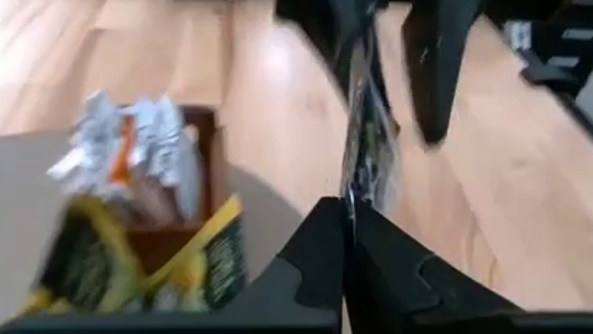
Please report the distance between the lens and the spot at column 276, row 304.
62 mm
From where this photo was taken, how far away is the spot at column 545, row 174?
379 mm
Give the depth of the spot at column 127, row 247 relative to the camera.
238 mm
